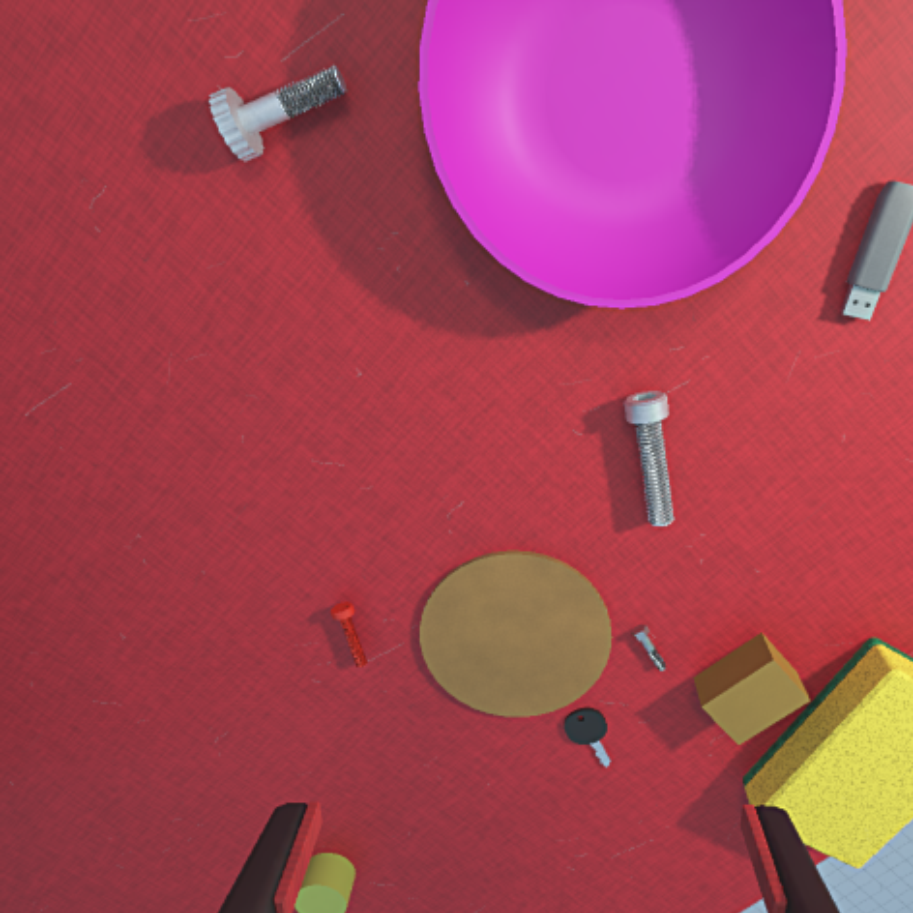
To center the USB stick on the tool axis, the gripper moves 5.4 inches right and 2.6 inches up.
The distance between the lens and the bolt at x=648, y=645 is 15.9 inches.
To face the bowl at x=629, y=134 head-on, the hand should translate 1.4 inches right and 4.2 inches up.
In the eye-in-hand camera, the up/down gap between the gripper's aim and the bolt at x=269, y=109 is 4.5 inches up.
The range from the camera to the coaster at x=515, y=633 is 15.9 inches.
